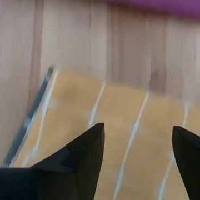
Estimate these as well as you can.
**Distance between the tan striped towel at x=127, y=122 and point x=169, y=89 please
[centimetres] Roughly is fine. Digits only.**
5

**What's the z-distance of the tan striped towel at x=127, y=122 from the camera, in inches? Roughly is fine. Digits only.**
6

